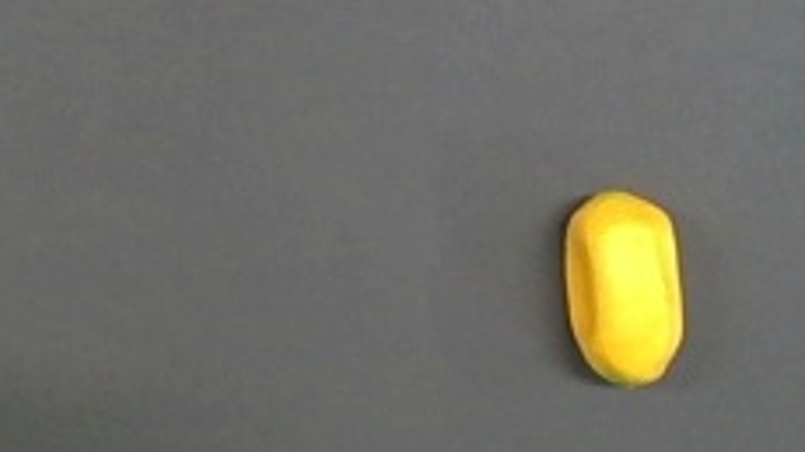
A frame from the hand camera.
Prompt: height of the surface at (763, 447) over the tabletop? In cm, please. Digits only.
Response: 0.0

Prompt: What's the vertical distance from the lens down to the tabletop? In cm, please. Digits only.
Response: 59.2

